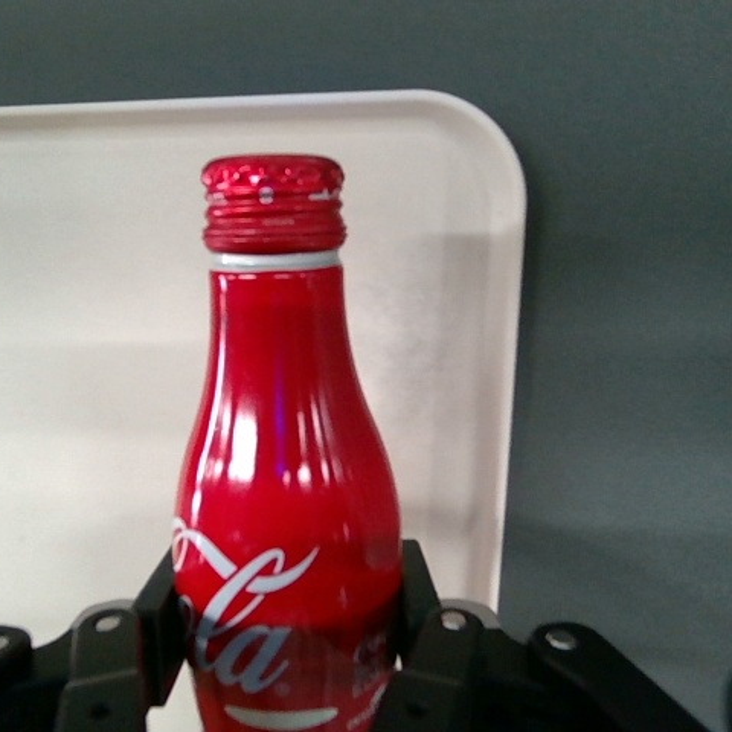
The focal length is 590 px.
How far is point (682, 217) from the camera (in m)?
0.187
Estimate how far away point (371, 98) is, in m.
0.200
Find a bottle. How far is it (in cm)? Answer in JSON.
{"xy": [285, 522], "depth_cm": 10.3}
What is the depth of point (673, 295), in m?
0.189
